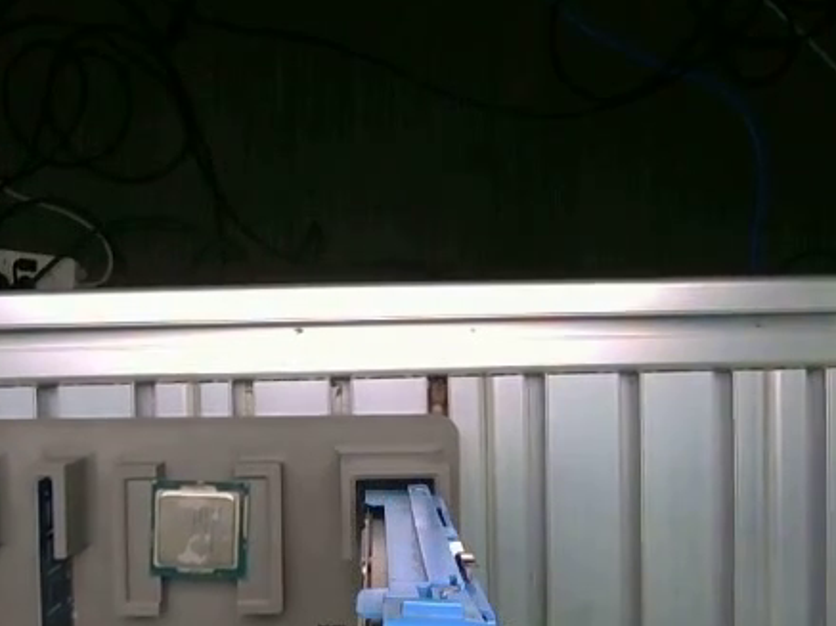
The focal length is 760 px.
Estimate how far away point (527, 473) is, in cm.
31.3
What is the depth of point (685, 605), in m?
0.32
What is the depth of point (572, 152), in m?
1.15
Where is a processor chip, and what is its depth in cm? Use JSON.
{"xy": [196, 515], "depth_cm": 28.9}
